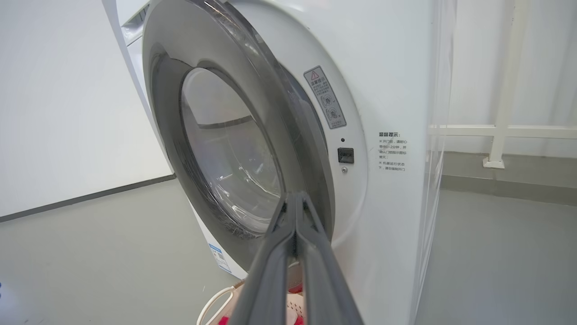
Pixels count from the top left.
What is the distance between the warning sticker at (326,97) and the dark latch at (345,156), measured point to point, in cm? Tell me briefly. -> Close to 8.5 centimeters.
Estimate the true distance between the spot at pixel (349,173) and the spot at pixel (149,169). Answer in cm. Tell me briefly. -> Close to 199.0 centimeters.
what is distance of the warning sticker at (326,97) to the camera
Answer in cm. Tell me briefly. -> Close to 29.5 centimeters.
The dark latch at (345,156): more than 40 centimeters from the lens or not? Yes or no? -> No
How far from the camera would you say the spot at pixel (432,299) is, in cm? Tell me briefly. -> 58.7 centimeters, roughly.
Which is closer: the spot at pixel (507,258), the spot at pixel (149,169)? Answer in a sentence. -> That's the spot at pixel (507,258).
